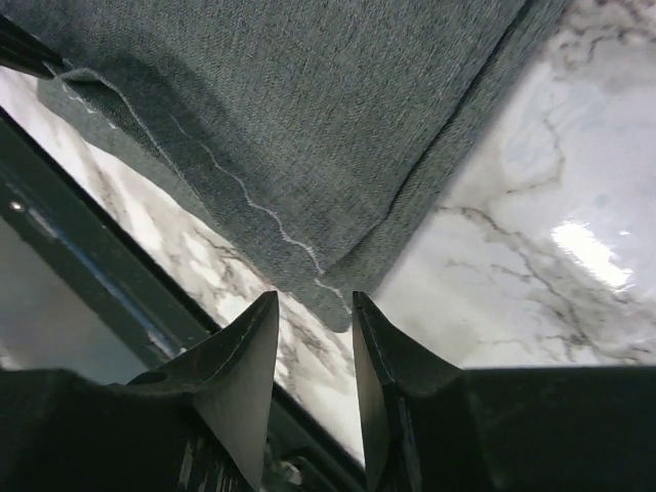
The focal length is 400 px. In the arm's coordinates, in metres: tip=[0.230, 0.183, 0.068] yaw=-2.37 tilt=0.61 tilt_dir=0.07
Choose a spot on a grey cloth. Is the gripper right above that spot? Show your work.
Grey cloth: pixel (309, 125)
Spot straight below the gripper: (368, 244)
Offset right in the image ≈ -0.028 m
Offset up in the image ≈ 0.053 m
Image right, in the arm's axes = (cos(yaw), sin(yaw)) = (cos(-2.37), sin(-2.37)) = (-0.717, -0.697)
Image up, in the arm's axes = (-sin(yaw), cos(yaw)) = (0.697, -0.717)
Move = offset right · image right + offset up · image up = -0.028 · (-0.717, -0.697) + 0.053 · (0.697, -0.717) = (0.057, -0.018) m
Goal = tip + move = (0.230, 0.183) + (0.057, -0.018) = (0.287, 0.165) m
Distance to move = √(0.057² + (-0.018)²) = 0.060 m
Lined up (within 0.02 m)? 0.060 ≥ 0.02, so no
